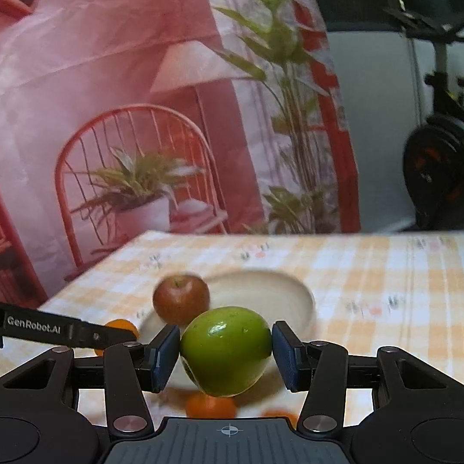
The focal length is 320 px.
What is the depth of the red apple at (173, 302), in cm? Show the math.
True size ~ 6.5 cm
Edges: (158, 314), (203, 281)
Apparent size = sqrt((203 - 158)**2 + (314 - 281)**2) = 56 px
Distance = focal length * true size / apparent size = 320 * 6.5 / 56 = 37.1 cm
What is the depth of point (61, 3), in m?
0.528
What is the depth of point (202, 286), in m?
0.362
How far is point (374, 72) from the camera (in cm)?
122.3
